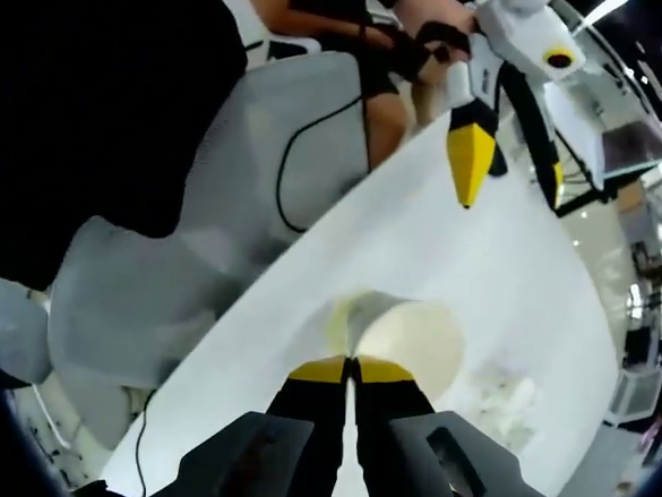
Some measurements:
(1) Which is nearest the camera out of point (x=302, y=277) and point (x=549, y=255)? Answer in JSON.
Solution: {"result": "point (x=302, y=277)"}
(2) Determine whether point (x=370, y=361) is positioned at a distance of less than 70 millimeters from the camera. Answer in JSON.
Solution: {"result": false}
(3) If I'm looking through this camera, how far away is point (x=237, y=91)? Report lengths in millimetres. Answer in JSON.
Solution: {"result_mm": 158}
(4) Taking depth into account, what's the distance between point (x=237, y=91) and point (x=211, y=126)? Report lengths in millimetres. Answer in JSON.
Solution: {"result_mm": 36}
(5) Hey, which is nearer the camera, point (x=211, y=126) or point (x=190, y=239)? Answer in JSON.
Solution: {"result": "point (x=211, y=126)"}
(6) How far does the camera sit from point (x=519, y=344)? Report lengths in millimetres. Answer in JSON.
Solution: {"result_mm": 277}
